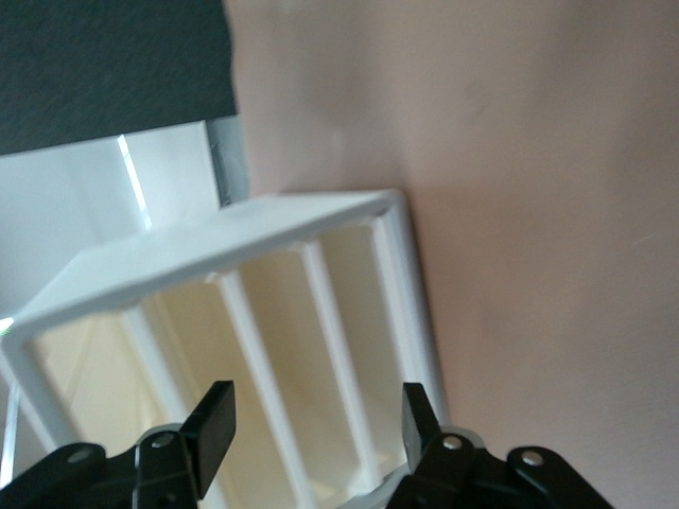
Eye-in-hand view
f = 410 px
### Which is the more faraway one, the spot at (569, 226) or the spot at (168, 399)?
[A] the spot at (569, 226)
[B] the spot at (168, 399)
[B] the spot at (168, 399)

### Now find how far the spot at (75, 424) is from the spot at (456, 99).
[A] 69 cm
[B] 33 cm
[B] 33 cm

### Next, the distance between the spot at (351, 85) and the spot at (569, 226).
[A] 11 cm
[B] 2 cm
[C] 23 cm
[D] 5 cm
[C] 23 cm

